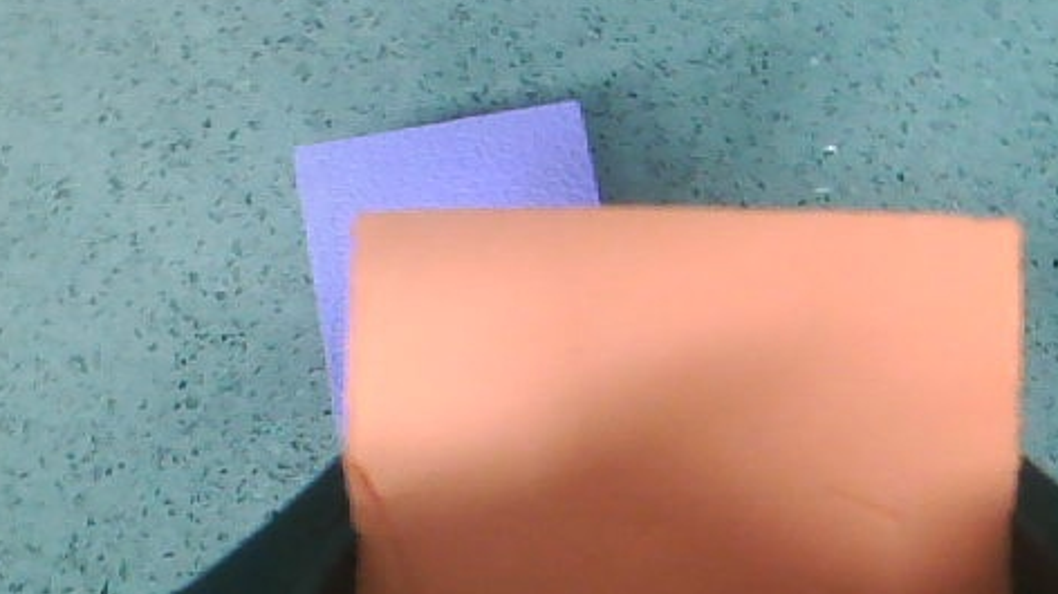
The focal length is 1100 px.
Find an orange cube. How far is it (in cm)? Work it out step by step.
Location: (684, 465)
Opposite edges: (354, 524), (1009, 528)
Size in the image = √((1009 - 354)² + (528 - 524)²) = 655 px
Actual size ≈ 5.8 cm
Depth = focal length × actual size / size in the image = 1100 × 5.8 / 655 = 9.7 cm
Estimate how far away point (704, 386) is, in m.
0.099
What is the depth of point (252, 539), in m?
0.091
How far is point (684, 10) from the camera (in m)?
0.299
